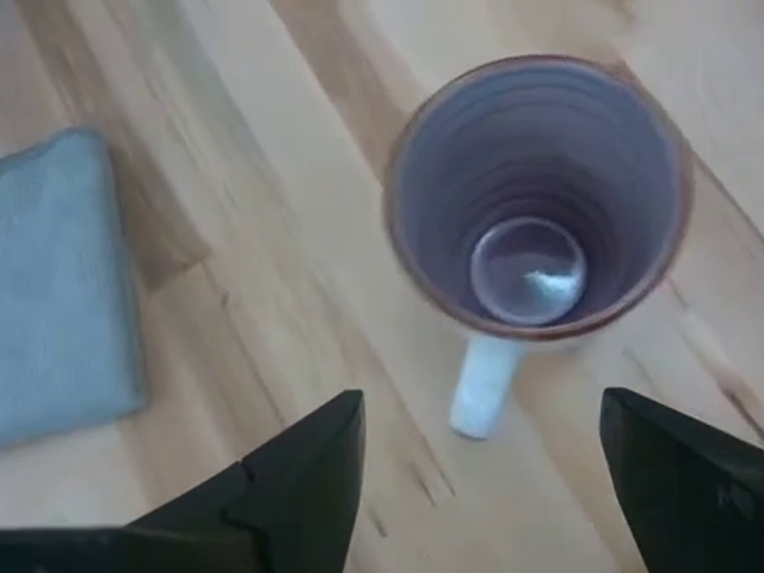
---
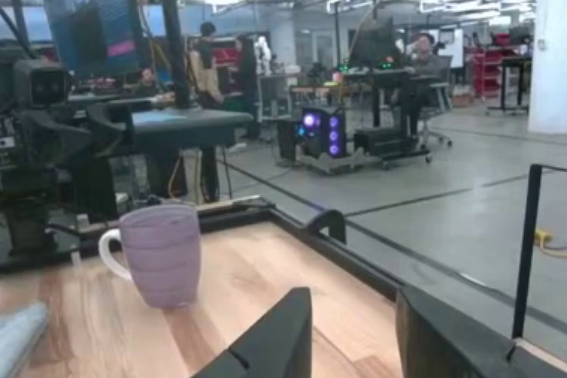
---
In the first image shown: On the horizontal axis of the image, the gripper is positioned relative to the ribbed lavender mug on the left.
